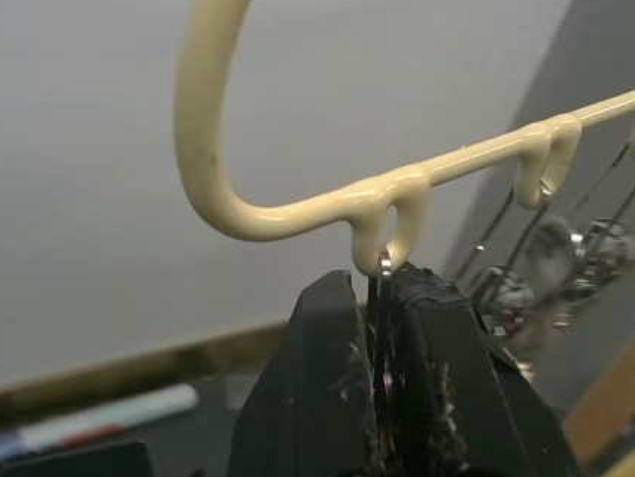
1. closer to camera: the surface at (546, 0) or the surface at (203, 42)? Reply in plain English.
For the surface at (546, 0) versus the surface at (203, 42), closer to the camera is the surface at (203, 42).
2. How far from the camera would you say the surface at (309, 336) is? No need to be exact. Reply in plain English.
Relative to the camera, the surface at (309, 336) sits at a depth of 7 centimetres.
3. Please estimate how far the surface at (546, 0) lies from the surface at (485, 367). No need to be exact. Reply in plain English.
Going straight from the surface at (546, 0) to the surface at (485, 367) covers 95 centimetres.
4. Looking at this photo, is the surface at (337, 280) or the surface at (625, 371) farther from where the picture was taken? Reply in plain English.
Between the surface at (337, 280) and the surface at (625, 371), the object deeper in the scene is the surface at (625, 371).
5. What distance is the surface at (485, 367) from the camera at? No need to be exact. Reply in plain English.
In camera coordinates, the surface at (485, 367) has a depth of 7 centimetres.
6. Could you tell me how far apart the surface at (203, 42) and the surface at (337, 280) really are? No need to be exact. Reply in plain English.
A string stretched from the surface at (203, 42) to the surface at (337, 280) would measure 4 centimetres.
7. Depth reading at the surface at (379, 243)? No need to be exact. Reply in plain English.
The camera is separated from the surface at (379, 243) by 10 centimetres.
